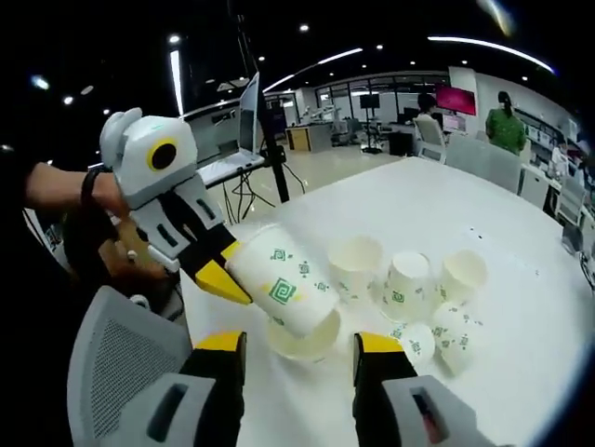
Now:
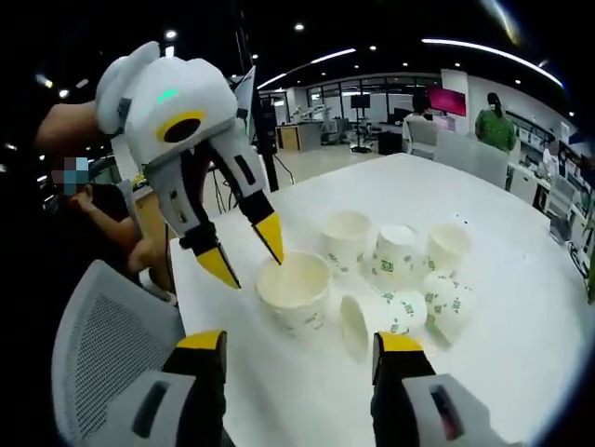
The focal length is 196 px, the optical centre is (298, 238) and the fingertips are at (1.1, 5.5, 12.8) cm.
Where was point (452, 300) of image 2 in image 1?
[460, 336]
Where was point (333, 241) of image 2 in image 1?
[343, 272]
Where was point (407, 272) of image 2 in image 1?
[418, 302]
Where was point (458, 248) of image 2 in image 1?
[473, 279]
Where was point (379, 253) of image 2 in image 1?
[391, 284]
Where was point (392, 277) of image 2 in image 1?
[403, 307]
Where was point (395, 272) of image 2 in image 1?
[406, 303]
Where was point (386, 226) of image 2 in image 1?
[399, 254]
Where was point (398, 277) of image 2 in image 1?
[408, 307]
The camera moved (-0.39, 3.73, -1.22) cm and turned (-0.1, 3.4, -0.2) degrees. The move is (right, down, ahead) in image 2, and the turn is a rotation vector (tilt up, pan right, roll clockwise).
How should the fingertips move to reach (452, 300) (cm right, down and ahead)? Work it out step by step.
Same point in image 1: (460, 336)
Lens distortion: too large to triangulate
Depth ≈ 15.9 cm
Right of the camera ≈ 17.1 cm
Down from the camera ≈ 6.9 cm
Offset = (right, down, depth) − fingertips = (17.1, 6.9, 15.9) − (1.1, 5.5, 12.8) = (16.0, 1.4, 3.1) cm
If I closed now, would that point be between the fingertips? no
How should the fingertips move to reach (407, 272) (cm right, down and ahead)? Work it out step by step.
Same point in image 1: (418, 302)
Lens distortion: too large to triangulate
Depth ≈ 22.7 cm
Right of the camera ≈ 14.4 cm
Down from the camera ≈ 4.5 cm
Offset = (right, down, depth) − fingertips = (14.4, 4.5, 22.7) − (1.1, 5.5, 12.8) = (13.3, -1.0, 9.9) cm
If I closed now, would that point be between the fingertips? no
